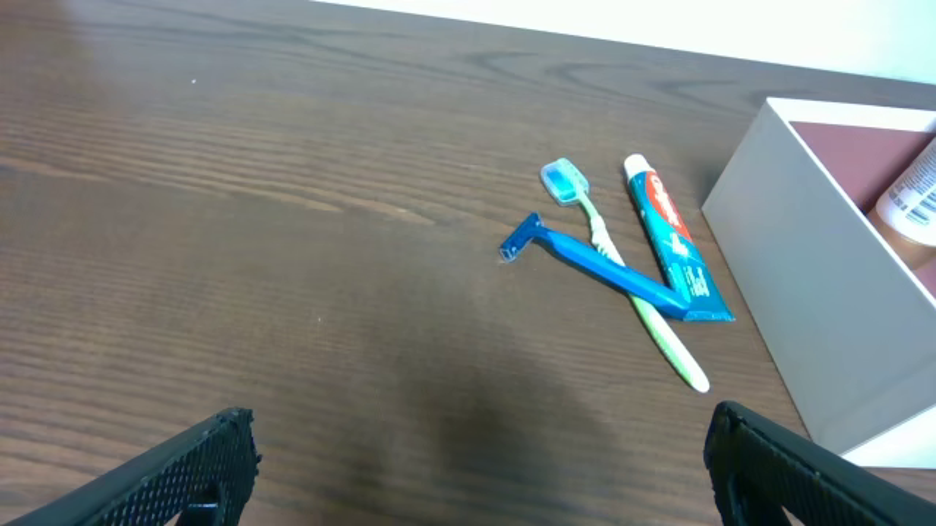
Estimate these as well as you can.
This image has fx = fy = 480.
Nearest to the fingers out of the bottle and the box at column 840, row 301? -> It would be the box.
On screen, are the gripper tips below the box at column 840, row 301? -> Yes.
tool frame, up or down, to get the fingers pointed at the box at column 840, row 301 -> You'd move down.
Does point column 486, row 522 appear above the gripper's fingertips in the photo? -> No.
